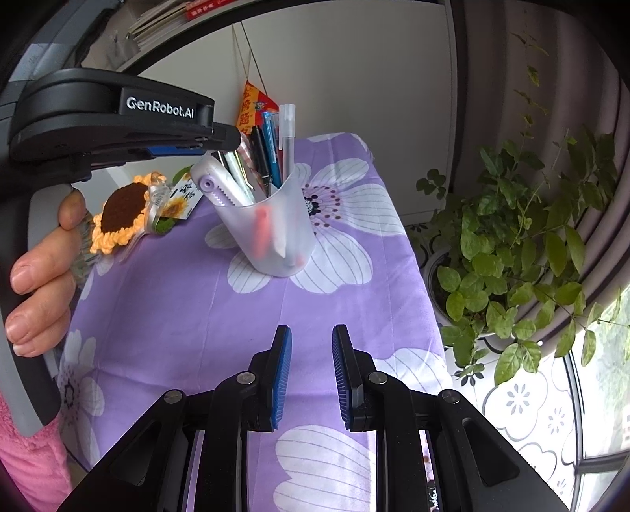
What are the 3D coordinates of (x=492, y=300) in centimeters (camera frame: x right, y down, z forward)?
(36.7, 6.4, 39.6)

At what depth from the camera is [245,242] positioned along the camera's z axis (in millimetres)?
210

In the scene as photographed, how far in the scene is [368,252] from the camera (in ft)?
0.773

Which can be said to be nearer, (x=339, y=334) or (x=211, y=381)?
(x=339, y=334)

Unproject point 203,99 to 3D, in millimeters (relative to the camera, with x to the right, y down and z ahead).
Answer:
(-44, -69, 73)

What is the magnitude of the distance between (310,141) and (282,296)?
0.323 m

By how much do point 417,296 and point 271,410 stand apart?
165 mm

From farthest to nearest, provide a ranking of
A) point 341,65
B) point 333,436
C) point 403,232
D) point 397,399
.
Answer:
point 341,65
point 403,232
point 333,436
point 397,399

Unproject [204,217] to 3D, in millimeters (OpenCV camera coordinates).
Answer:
(-164, -78, 338)

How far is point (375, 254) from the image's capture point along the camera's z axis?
23.2 cm

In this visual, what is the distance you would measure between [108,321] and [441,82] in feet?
3.011

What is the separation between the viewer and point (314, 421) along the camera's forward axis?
0.508 feet

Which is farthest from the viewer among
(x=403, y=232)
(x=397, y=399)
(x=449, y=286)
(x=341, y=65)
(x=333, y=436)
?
(x=341, y=65)

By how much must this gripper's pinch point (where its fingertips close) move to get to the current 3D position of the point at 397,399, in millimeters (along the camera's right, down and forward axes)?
(26, 5, -63)

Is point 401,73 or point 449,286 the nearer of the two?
point 449,286

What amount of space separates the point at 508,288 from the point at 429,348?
1.212 feet

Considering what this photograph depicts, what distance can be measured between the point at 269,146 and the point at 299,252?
3.95 inches

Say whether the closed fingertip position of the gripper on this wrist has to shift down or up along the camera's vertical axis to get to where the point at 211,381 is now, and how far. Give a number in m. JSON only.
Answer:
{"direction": "down", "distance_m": 0.064}

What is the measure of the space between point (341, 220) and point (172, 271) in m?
0.228

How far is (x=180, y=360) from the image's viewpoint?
207mm

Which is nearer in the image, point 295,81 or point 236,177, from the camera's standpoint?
point 236,177

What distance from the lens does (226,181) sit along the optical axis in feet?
0.563

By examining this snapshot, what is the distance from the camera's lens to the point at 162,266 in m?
0.299

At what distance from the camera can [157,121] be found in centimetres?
6.1

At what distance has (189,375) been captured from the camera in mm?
195

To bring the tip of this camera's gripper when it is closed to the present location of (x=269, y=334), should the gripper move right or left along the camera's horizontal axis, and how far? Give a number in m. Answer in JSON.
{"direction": "left", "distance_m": 0.039}

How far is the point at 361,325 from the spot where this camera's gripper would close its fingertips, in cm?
7.6
